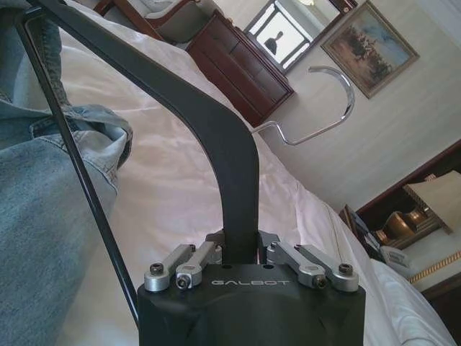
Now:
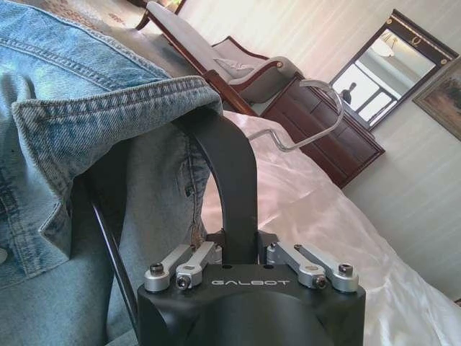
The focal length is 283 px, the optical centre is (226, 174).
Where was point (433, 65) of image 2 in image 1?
[338, 12]
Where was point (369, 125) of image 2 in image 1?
[283, 67]
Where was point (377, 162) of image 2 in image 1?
[288, 102]
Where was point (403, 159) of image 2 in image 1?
[311, 101]
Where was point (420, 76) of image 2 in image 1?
[328, 21]
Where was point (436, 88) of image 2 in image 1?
[339, 35]
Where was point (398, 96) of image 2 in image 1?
[309, 41]
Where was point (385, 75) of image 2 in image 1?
[301, 18]
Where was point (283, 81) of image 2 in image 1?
[203, 19]
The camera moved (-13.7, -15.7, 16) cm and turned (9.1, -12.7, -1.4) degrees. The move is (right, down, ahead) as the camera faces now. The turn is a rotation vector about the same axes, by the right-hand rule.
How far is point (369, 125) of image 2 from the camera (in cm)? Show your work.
Match in image 1: (283, 67)
Lens distortion: small
Corrected for the turn = (283, 67) rotated by (-9.1, 12.7, 1.4) degrees = (350, 112)
Shift in x = 350 - 369 = -19 px
Pixels from centre = 350 - 226 = 124 px
Depth = (focal length · move right - pixels from centre · move ahead) / shift = (283 · (-13.7) - 124 · 16) / (-19) = (-3877.1 - 1984) / (-19) = -5861.1 / (-19) = 308.5 cm
